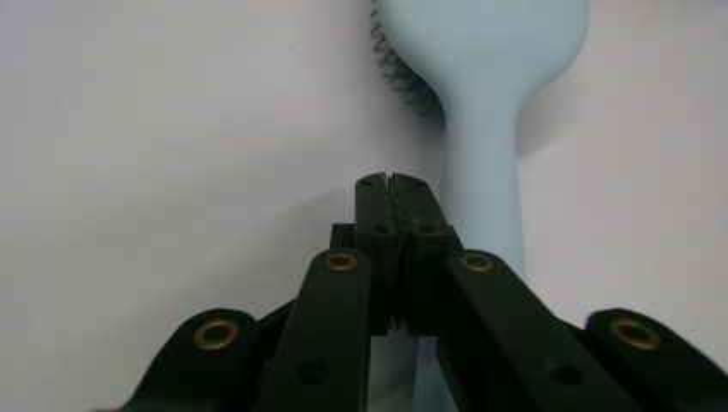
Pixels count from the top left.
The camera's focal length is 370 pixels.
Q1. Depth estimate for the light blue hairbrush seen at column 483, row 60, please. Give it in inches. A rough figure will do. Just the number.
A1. 4

